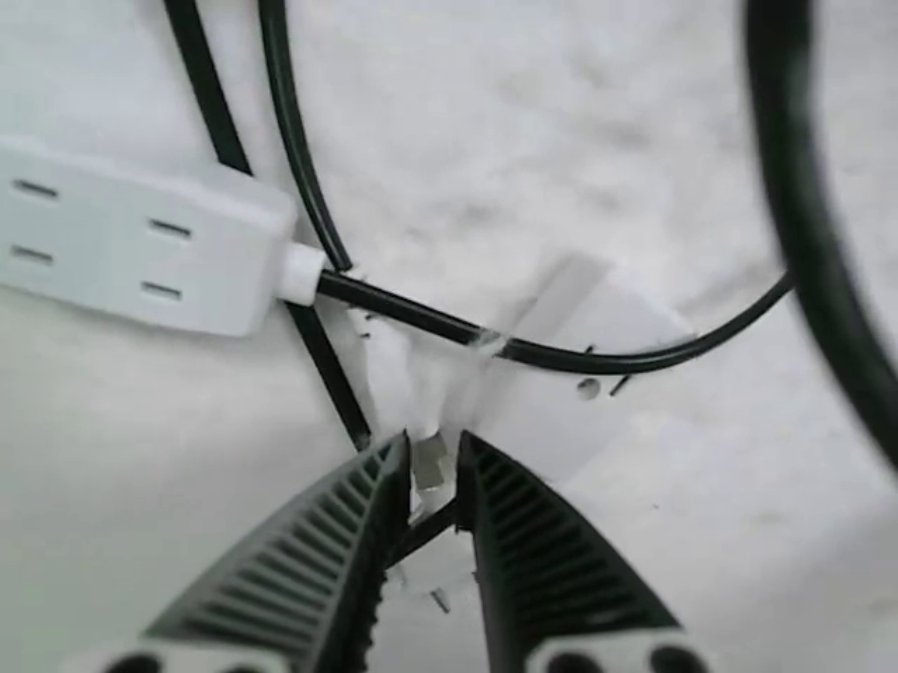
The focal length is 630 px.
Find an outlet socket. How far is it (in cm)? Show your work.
Pixel: (133, 253)
Edges: (129, 317), (150, 161)
Size in pixels = sqrt((150 - 129)**2 + (317 - 161)**2) = 157 px
Physical size ~ 3.1 cm
Depth = focal length * physical size / size in pixels = 630 * 3.1 / 157 = 12.4 cm
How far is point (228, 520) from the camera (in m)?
0.18
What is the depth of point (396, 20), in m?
0.14
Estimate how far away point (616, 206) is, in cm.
16.0
